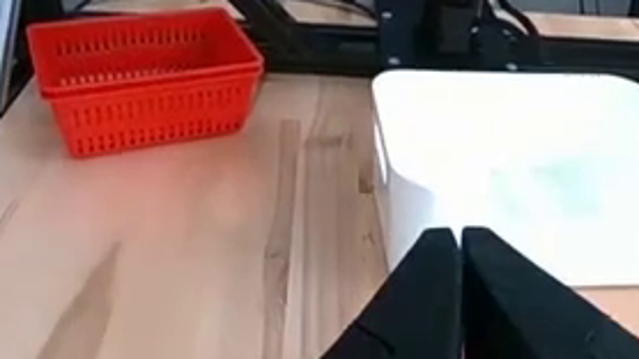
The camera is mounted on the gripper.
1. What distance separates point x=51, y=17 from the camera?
around 67.5 cm
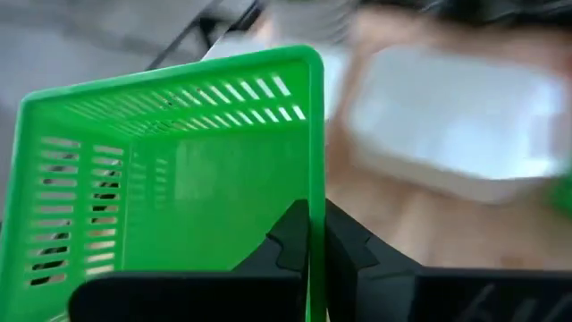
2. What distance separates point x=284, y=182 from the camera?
around 15.7 cm
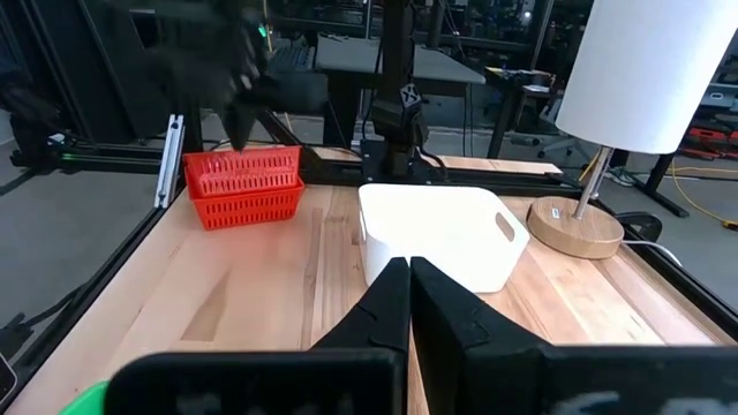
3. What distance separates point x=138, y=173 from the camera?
around 64.4 cm
